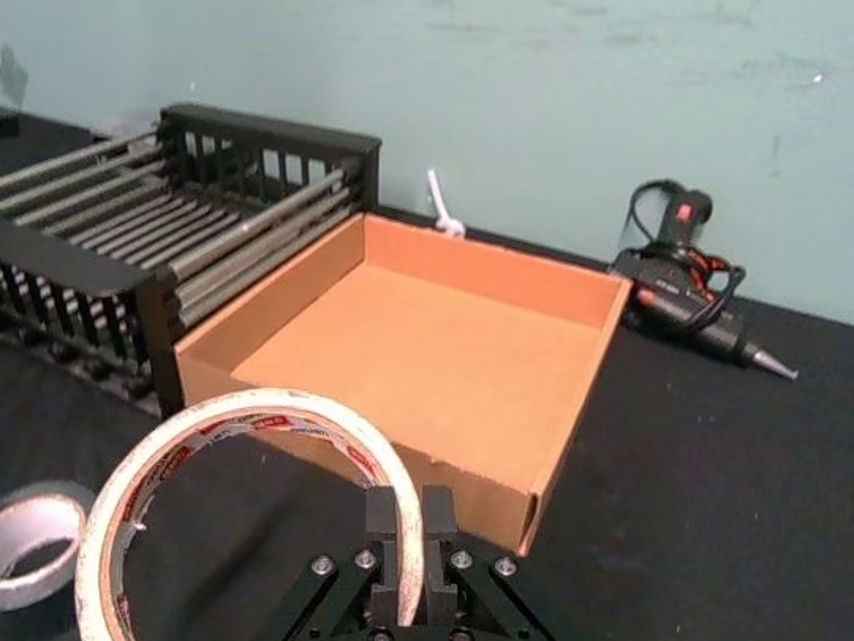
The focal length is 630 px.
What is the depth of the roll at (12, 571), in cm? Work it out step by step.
Actual span ≈ 6.0 cm
Edge pixels: (2, 638), (26, 486)
Span in pixels = √((26 - 2)² + (638 - 486)²) = 154 px
Depth = focal length · actual span / span in pixels = 630 · 6.0 / 154 = 24.5 cm
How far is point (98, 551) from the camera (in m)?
0.167
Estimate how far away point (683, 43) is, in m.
0.412
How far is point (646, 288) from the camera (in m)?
0.400
